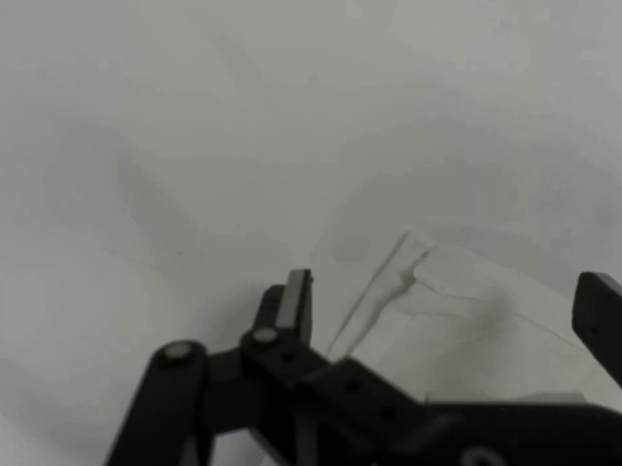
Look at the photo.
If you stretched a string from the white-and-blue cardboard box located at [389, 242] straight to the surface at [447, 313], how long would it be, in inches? Not visible.
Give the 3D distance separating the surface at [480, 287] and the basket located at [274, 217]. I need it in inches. Not in the image.
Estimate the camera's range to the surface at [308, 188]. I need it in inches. About 6.8 inches.
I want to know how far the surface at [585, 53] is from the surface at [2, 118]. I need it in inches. About 7.8 inches.
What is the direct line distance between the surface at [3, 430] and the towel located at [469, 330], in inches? About 7.0 inches.
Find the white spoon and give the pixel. No white spoon in this image.
